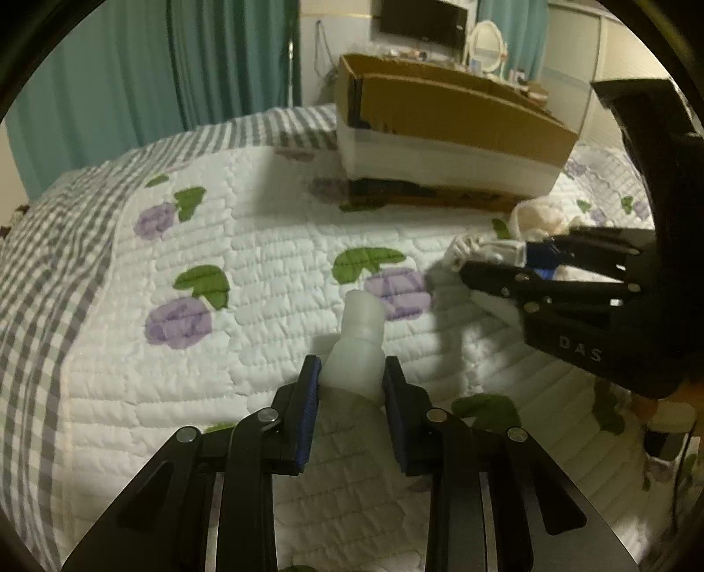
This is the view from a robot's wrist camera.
The white soft roll at x=359, y=339 or the flowered quilt at x=220, y=247: which one is farther away from the camera? Answer: the flowered quilt
From the camera's point of view, is the spot at pixel x=244, y=387 more than 0.06 m away? Answer: yes
Tell me how far into the scene the spot at pixel x=130, y=221 sits, measured from the camera. Measure in metres. Answer: 0.18 m
Distance of the spot at pixel x=157, y=358 from the lens in metres? Answer: 0.13 m
Along the camera's viewing axis, how much farther is the spot at pixel x=243, y=371 than the spot at pixel x=432, y=433 in metres? Answer: 0.06 m
Is the distance from the camera to the spot at pixel x=213, y=147 smaller than the distance from the camera to the spot at pixel x=571, y=339? Answer: no
distance the spot at pixel x=244, y=387 and the white soft roll at x=359, y=339
Measure in metres. Answer: 0.07 m
How far is it from the spot at pixel x=130, y=221 over to the spot at pixel x=432, y=433 in metres? Answer: 0.27 m
